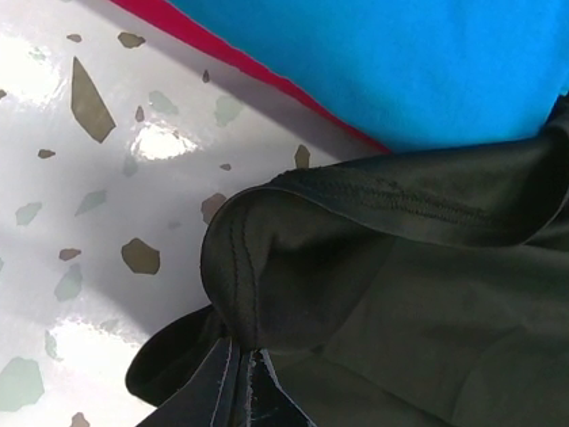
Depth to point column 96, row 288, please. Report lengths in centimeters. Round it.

about 22 cm

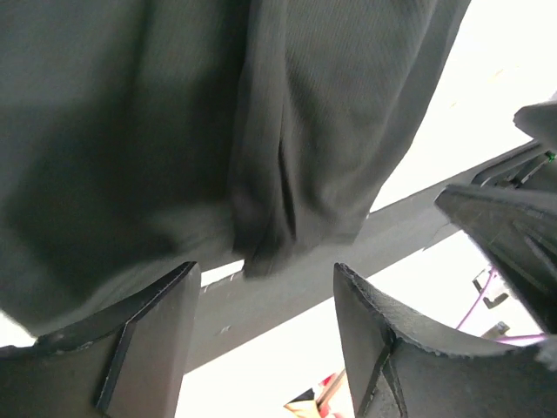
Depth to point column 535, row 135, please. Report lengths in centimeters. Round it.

about 19 cm

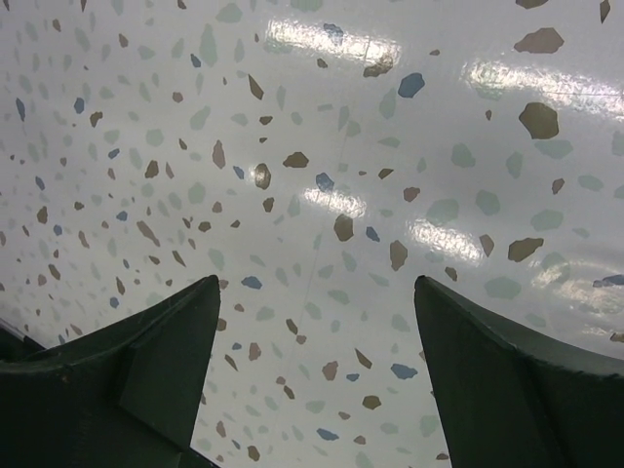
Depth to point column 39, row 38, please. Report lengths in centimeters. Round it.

about 34 cm

